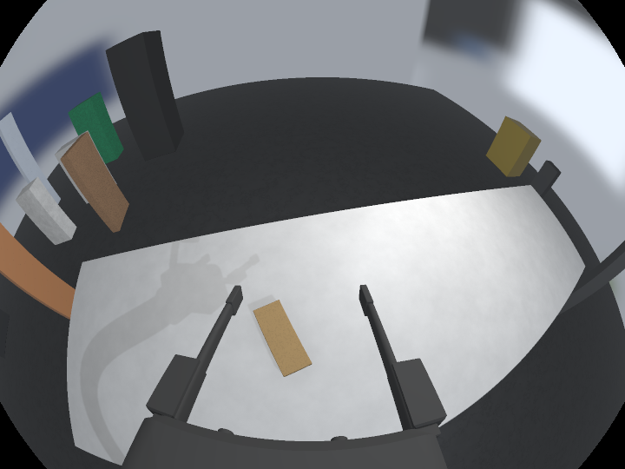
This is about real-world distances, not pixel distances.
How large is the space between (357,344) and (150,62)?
2.377m

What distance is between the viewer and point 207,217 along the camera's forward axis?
1.373m

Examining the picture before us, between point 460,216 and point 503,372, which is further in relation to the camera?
point 460,216

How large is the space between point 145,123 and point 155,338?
2.206 m

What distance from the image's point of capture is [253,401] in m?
0.276

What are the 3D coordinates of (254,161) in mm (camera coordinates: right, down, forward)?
(-490, -623, 1760)

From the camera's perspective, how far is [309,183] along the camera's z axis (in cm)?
159.7

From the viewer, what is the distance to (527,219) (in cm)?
56.1

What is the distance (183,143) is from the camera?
78.49 inches

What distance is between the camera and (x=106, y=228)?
1276 millimetres

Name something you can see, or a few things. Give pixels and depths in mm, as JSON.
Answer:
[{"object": "box", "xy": [281, 339], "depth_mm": 316}]

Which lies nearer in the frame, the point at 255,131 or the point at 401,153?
the point at 401,153

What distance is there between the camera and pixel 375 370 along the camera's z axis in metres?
0.314

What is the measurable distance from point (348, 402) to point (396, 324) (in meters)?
0.165

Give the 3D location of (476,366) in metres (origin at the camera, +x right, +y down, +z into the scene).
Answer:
(0.327, 0.265, 0.298)

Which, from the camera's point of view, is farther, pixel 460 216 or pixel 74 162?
pixel 74 162

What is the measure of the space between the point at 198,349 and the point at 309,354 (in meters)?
0.198

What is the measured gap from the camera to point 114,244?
119.5 centimetres
